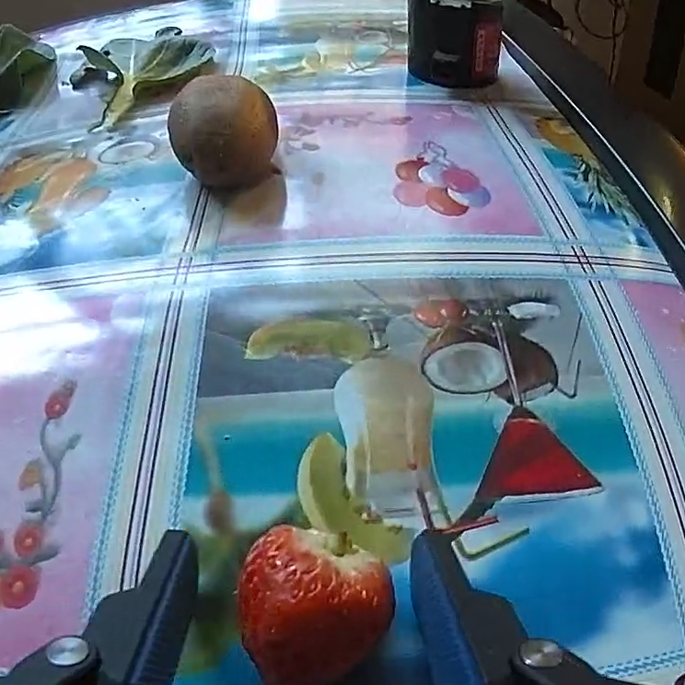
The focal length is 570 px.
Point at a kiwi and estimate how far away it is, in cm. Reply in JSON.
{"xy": [223, 119], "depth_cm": 20.2}
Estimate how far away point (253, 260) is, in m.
0.19
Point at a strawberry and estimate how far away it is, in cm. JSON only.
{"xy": [315, 601], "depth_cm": 9.5}
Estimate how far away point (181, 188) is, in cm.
22.7
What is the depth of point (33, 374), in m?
0.17
